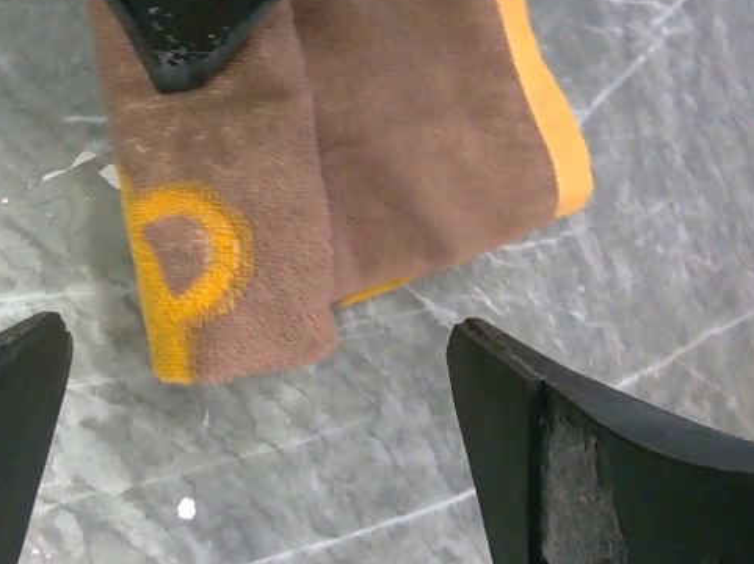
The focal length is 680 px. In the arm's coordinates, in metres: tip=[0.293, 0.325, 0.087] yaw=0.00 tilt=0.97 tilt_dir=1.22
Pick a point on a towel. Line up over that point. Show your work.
Towel: at (375, 151)
Where the gripper would land: (213, 323)
Offset right in the image ≈ 0.068 m
Offset up in the image ≈ 0.053 m
Image right, in the arm's axes = (cos(yaw), sin(yaw)) = (cos(0.00), sin(0.00)) = (1.000, 0.000)
Image up, in the arm's axes = (-sin(yaw), cos(yaw)) = (0.000, 1.000)
Move = offset right × image right + offset up × image up = 0.068 × (1.000, 0.000) + 0.053 × (0.000, 1.000) = (0.068, 0.053) m
Target = tip + move = (0.293, 0.325) + (0.068, 0.053) = (0.361, 0.378) m
Distance to move = √(0.068² + 0.053²) = 0.086 m
Lined up before moving (within 0.02 m)? 0.086 ≥ 0.02, so no
